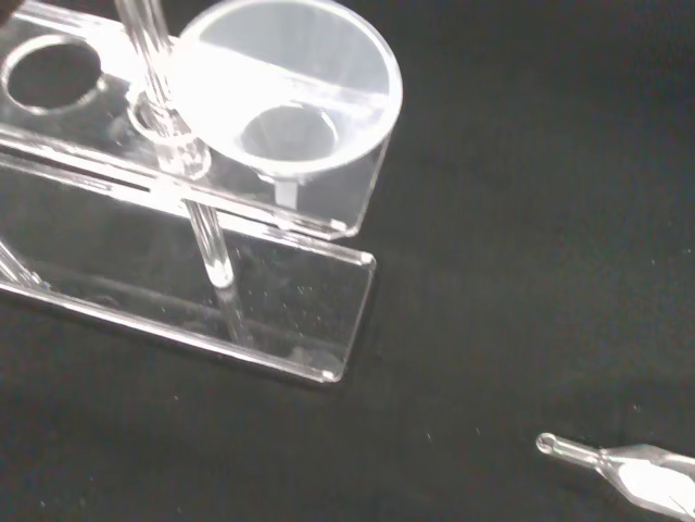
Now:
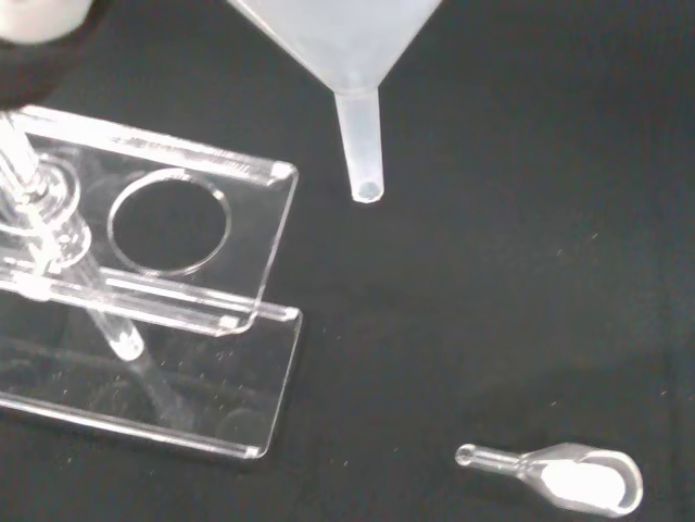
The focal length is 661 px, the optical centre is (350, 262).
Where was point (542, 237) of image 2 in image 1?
[636, 241]
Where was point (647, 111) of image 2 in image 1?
out of view
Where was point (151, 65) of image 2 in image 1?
hidden
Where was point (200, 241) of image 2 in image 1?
hidden
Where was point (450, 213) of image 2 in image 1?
[546, 208]
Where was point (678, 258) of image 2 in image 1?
out of view
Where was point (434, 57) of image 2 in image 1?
[544, 58]
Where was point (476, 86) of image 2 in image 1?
[582, 89]
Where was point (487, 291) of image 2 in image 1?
[577, 287]
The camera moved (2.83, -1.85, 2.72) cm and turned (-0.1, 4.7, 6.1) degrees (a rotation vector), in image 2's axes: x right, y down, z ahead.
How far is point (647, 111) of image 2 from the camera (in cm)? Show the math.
In image 1: out of view, so can't triangulate
Depth ≈ 54.0 cm
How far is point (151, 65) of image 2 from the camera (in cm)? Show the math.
In image 1: hidden, so can't triangulate
Depth ≈ 53.0 cm
